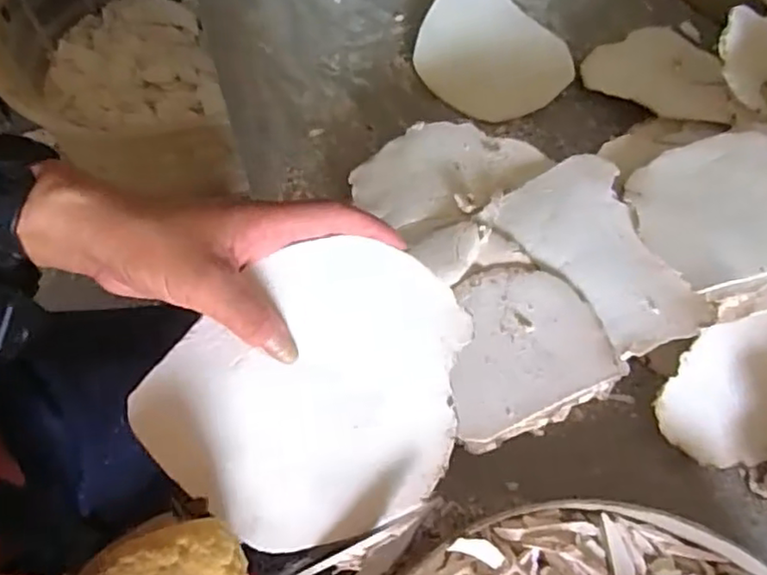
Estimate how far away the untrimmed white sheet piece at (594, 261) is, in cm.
40.7
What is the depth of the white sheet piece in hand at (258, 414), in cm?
31.9
